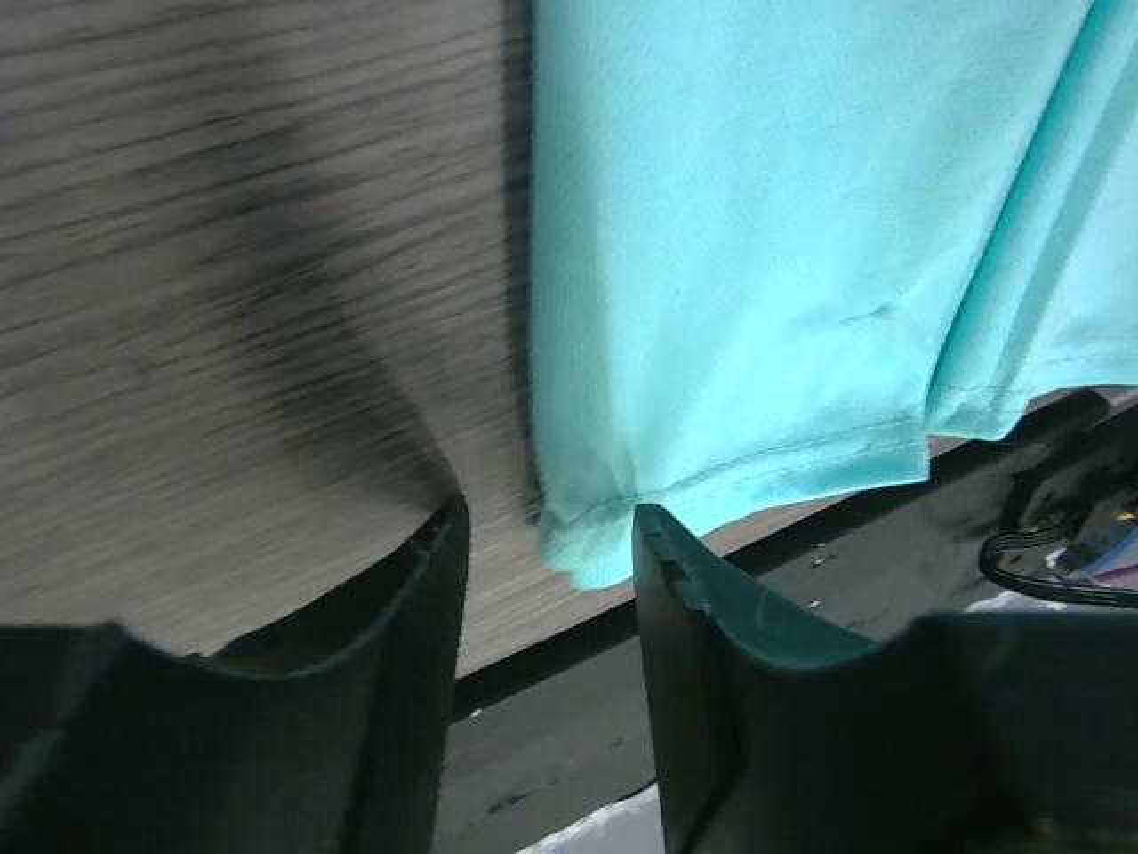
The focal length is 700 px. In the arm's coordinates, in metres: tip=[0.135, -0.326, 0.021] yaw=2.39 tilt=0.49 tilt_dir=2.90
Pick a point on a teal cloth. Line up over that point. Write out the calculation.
Teal cloth: at (836, 230)
Going straight down, the gripper lands at: (540, 494)
Gap right in the picture ≈ 0.068 m
Gap up in the picture ≈ 0.051 m
Picture right, in the arm's axes = (cos(yaw), sin(yaw)) = (cos(2.39), sin(2.39)) = (-0.731, 0.683)
Picture up, in the arm's axes = (-sin(yaw), cos(yaw)) = (-0.683, -0.731)
Move = gap right × picture right + gap up × picture up = 0.068 × (-0.731, 0.683) + 0.051 × (-0.683, -0.731) = (-0.085, 0.009) m
Target = tip + move = (0.135, -0.326) + (-0.085, 0.009) = (0.050, -0.317) m
Distance to move = √((-0.085)² + 0.009²) = 0.085 m
Lined up before the move (within 0.02 m)? 0.085 ≥ 0.02, so no
